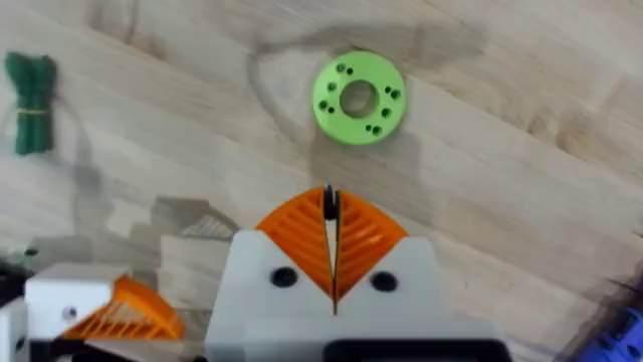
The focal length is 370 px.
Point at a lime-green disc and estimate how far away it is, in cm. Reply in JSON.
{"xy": [360, 65], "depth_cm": 33.6}
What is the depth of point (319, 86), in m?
0.341
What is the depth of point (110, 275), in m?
0.252
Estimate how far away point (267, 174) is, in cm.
38.7
